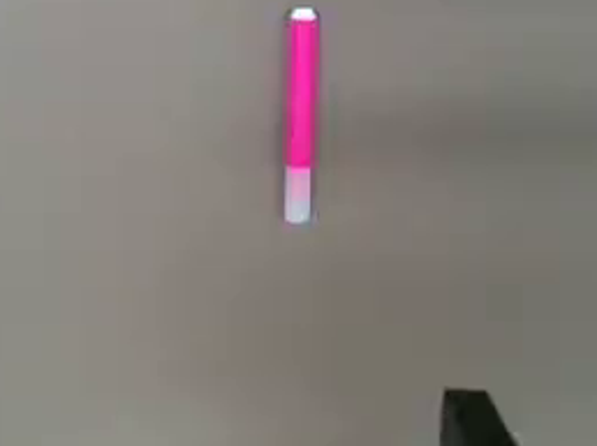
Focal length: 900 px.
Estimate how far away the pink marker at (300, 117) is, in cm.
56.1
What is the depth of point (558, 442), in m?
0.607
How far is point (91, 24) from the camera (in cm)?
54.1
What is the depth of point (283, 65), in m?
0.546
